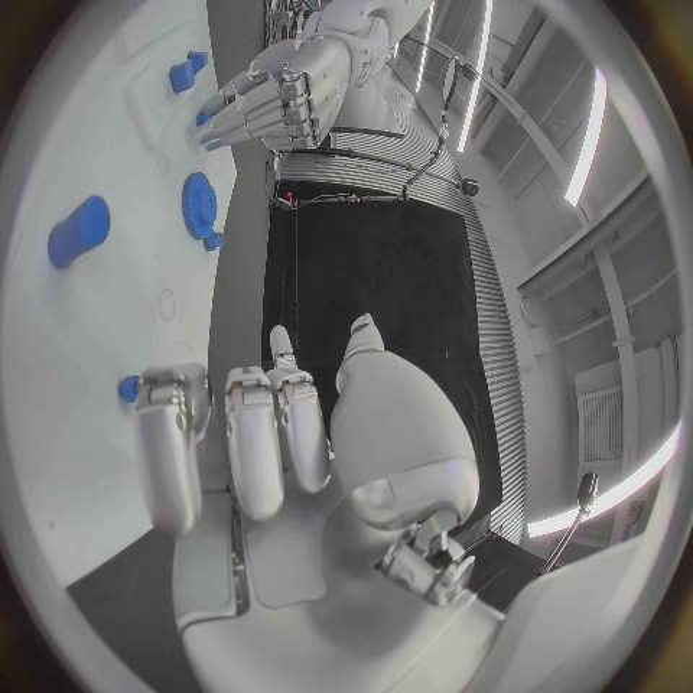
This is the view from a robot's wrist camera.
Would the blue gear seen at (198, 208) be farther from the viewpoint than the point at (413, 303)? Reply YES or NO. NO
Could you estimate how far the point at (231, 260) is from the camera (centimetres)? 32.0 centimetres
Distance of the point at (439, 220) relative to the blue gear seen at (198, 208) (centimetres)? 145.1 centimetres
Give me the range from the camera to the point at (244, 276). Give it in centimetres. 41.6 centimetres
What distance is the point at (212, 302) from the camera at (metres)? 0.244 metres
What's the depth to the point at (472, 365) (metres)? 1.157 metres
